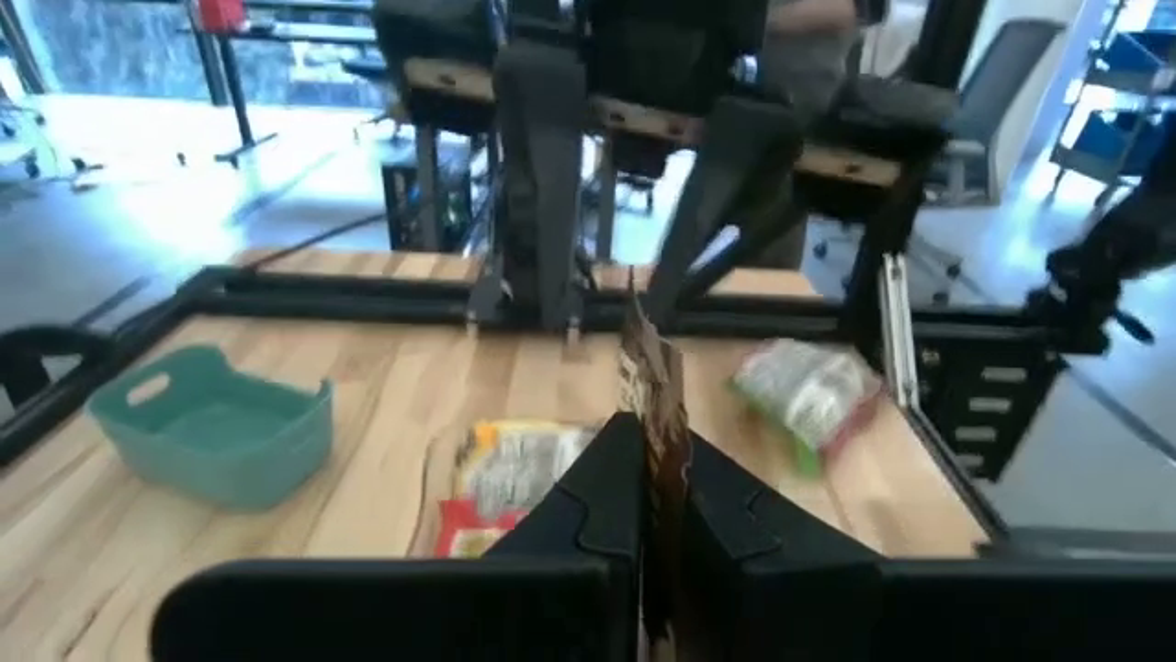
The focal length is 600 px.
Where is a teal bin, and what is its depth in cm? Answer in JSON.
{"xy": [217, 433], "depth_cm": 48.0}
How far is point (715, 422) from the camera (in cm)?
52.7
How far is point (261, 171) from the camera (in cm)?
396.5
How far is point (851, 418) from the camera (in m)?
0.504
